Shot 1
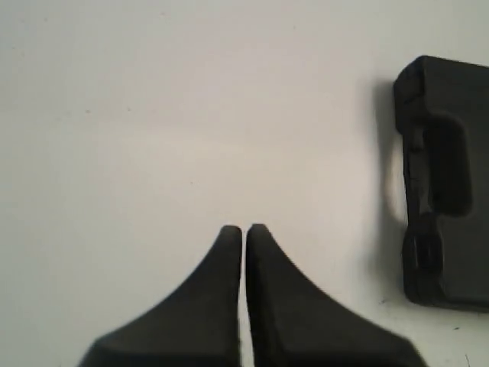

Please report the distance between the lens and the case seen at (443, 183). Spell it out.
Thirty-nine centimetres
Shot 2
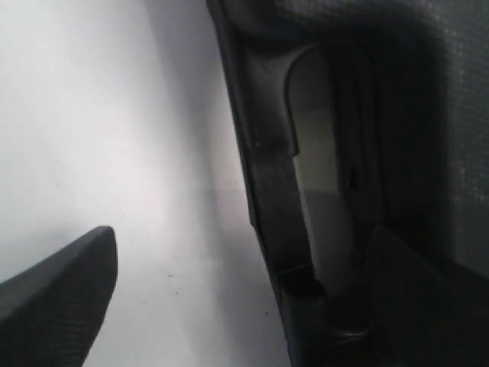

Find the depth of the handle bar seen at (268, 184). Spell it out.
Eleven centimetres
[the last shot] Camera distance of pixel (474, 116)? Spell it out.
Ten centimetres
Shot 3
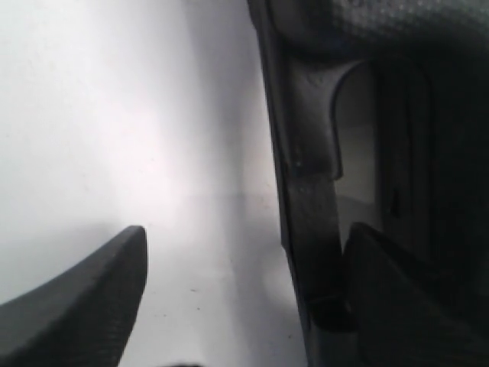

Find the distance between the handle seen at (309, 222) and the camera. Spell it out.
Eleven centimetres
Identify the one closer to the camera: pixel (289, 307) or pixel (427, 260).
Pixel (427, 260)
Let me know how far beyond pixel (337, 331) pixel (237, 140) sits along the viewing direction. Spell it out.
Two centimetres
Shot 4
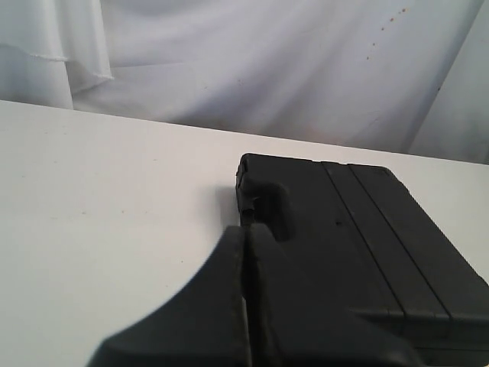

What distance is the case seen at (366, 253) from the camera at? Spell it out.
Thirty-four centimetres
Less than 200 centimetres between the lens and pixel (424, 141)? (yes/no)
Yes
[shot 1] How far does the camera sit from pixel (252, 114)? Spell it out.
Forty-three centimetres
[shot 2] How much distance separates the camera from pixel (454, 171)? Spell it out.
Ten centimetres
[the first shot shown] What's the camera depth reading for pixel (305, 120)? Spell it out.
Forty-four centimetres
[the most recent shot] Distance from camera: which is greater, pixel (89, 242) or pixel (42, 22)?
Pixel (42, 22)
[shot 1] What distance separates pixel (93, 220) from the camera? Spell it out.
Thirty-seven centimetres
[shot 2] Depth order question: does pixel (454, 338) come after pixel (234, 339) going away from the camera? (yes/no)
No
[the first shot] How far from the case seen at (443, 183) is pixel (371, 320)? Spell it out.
Sixteen centimetres
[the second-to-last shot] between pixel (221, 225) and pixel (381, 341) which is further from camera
Pixel (221, 225)
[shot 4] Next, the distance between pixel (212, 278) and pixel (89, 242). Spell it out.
Thirty-five centimetres
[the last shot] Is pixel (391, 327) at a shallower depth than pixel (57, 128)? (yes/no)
Yes
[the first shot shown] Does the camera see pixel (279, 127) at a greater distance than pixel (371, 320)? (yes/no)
Yes
